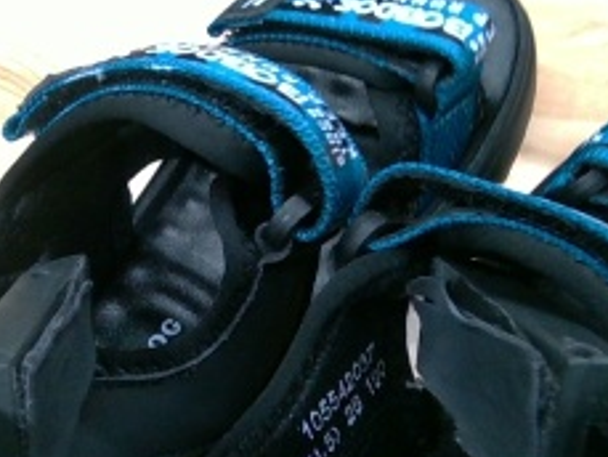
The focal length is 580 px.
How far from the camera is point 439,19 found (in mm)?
137

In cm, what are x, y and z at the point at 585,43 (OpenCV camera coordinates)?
(8.8, -5.8, 20.2)

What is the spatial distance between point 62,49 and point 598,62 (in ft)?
0.626

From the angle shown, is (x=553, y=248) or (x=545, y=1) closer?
(x=553, y=248)

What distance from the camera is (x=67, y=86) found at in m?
0.112

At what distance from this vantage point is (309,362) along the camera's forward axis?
0.331 feet

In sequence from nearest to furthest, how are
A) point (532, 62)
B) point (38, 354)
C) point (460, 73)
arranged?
point (38, 354) < point (460, 73) < point (532, 62)

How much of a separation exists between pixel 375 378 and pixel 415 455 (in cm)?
2.1

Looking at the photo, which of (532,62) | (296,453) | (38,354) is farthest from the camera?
(532,62)

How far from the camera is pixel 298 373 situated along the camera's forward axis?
100 millimetres

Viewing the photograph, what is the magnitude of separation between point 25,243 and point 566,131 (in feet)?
0.514

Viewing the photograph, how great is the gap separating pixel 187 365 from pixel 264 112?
0.169 feet

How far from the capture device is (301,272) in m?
0.116

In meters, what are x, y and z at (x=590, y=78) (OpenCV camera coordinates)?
(0.086, -0.046, 0.195)

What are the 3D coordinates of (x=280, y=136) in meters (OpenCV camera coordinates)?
(-0.005, -0.017, 0.108)

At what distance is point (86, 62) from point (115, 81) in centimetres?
12.5

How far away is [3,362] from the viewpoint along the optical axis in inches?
2.39

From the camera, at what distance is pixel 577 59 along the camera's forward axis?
0.653ft

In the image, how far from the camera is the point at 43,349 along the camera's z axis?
0.067 metres

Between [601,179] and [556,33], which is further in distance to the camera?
[556,33]

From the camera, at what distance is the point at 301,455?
0.104 m

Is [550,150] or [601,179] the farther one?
[550,150]

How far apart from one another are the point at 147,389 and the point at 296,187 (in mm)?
50
